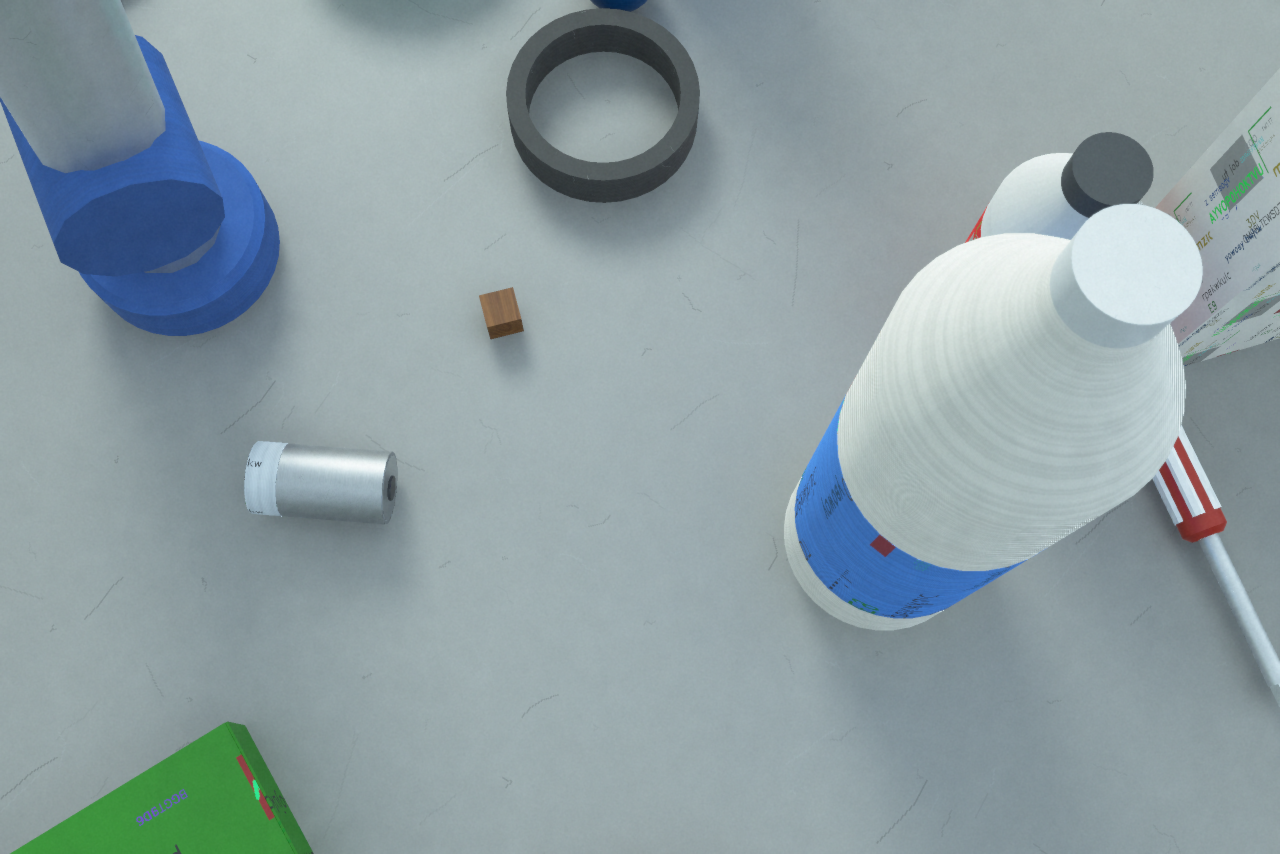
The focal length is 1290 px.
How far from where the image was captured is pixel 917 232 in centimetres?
63.7

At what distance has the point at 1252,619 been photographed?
0.570 meters

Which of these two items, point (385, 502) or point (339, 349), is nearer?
point (385, 502)

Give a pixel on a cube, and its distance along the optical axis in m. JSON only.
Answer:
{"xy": [501, 313], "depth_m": 0.605}

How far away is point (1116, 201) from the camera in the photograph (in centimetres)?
47.1

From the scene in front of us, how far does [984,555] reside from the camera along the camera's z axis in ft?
1.333

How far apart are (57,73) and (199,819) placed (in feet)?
0.972

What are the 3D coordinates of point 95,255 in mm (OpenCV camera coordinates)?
(-223, -70, 528)

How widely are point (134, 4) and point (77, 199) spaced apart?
221mm

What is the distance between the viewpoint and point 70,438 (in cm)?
60.2

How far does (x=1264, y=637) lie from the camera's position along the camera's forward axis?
56.8 cm

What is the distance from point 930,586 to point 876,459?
92mm

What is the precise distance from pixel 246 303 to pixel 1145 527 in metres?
0.434

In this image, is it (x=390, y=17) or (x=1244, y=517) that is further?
(x=390, y=17)

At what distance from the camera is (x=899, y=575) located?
464 mm

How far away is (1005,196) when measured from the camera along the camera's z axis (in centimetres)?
51.7

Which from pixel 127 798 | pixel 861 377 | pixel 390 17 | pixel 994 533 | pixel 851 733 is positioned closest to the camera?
pixel 994 533

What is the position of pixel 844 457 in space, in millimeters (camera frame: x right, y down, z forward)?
(69, 10, 434)

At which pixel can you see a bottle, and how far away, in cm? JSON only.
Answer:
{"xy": [996, 415], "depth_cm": 33.8}
